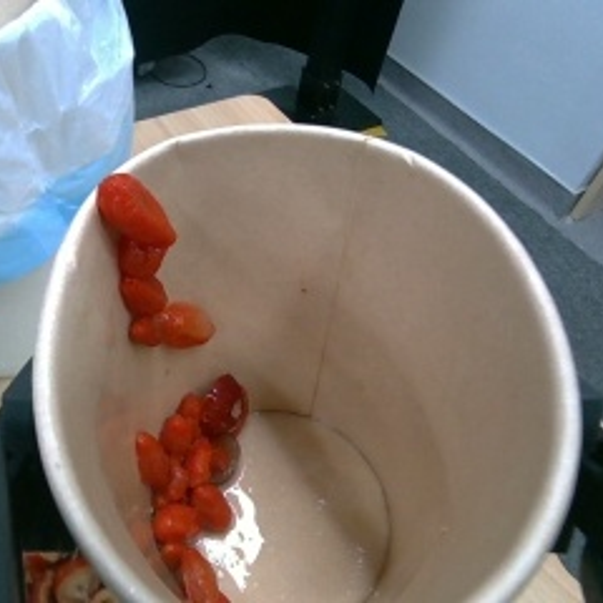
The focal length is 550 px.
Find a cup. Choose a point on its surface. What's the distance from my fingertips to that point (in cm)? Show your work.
Where the fingertips would meet: at (272, 333), depth ~ 11.2 cm
Cup: at (428, 290), depth ~ 10.2 cm
Forward = object depth - fingertip depth = 10.2 - 11.2 = -1.0 cm
Right of the fingertips ~ 2.8 cm
Down from the fingertips ~ -0.9 cm
Straight-line distance = sqrt(forward**2 + right**2 + down**2) = sqrt((-1.0)**2 + 2.8**2 + (-0.9)**2) = 3.1 cm
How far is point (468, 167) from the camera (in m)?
1.588
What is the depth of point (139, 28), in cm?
156.1
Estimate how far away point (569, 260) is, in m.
1.365
